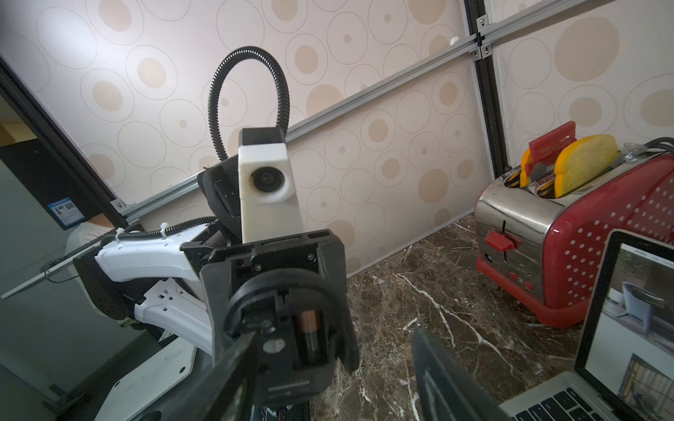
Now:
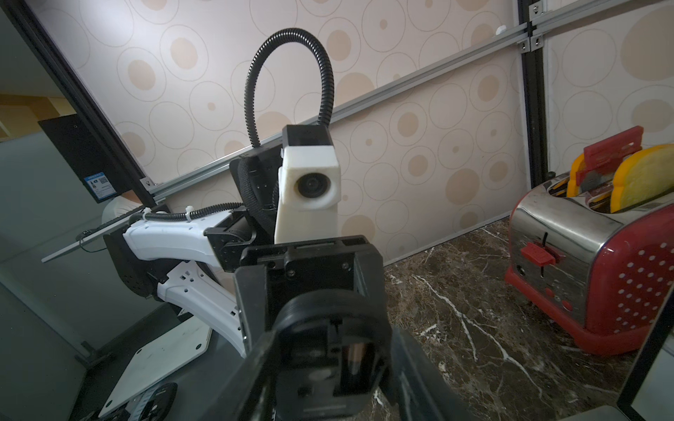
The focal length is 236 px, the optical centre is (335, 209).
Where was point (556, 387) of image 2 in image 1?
[524, 361]
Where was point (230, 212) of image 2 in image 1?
[206, 225]
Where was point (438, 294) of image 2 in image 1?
[417, 289]
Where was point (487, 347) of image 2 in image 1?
[464, 333]
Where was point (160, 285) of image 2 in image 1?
[137, 306]
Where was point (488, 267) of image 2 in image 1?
[461, 259]
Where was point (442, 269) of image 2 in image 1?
[420, 265]
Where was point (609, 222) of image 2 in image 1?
[553, 206]
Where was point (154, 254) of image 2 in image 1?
[129, 274]
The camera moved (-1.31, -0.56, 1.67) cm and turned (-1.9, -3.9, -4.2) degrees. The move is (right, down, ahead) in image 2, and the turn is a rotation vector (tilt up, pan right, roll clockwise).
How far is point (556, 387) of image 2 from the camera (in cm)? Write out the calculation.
Same point in image 1: (524, 361)
Lens distortion: small, but non-square pixels can throw off triangulation
Depth ≈ 33.2 cm
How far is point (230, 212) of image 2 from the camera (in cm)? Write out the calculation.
Same point in image 1: (206, 225)
Lens distortion: small
Corrected for the turn = (206, 225) rotated by (1.9, 3.9, 4.2) degrees = (226, 208)
Disparity in x = 226 - 230 = -4 px, too small to triangulate
Depth ≈ 33.8 cm
